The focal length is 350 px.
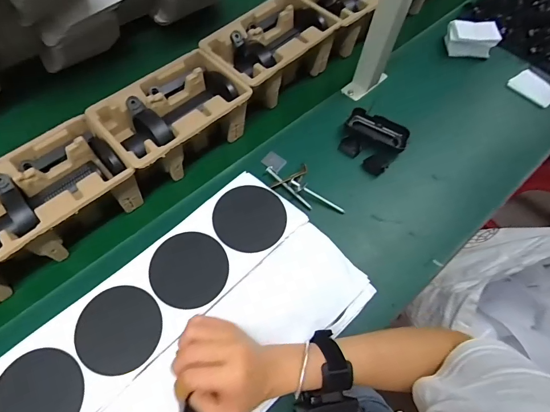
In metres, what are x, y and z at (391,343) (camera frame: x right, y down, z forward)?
(0.126, 0.150, 0.395)

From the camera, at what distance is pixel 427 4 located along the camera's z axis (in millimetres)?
900

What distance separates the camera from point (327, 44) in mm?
658

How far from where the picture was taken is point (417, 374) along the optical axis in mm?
380

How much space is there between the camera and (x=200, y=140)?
60.9 cm

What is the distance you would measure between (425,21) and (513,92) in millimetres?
347

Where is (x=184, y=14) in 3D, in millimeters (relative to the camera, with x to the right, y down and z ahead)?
(-201, -425, 764)

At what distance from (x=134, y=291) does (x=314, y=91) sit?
0.503 metres

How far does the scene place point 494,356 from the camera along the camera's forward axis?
352 mm

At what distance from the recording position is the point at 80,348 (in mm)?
367

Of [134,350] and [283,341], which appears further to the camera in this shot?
[283,341]

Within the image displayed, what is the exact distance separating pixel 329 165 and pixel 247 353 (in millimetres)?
371

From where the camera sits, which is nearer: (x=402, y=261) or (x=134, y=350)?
(x=134, y=350)

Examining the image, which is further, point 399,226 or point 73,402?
point 399,226

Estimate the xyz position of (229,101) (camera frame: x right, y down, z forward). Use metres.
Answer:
(-0.072, -0.163, 0.544)

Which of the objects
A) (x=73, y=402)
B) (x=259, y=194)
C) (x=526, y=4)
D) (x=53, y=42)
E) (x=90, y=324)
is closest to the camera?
(x=73, y=402)

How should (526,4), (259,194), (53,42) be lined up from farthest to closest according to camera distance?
(526,4) → (53,42) → (259,194)

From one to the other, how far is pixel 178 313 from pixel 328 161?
355mm

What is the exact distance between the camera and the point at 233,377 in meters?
0.298

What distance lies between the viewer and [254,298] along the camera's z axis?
1.400 feet

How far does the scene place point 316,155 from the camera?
60.9cm

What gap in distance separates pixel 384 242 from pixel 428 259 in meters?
0.066

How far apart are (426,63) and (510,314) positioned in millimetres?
583
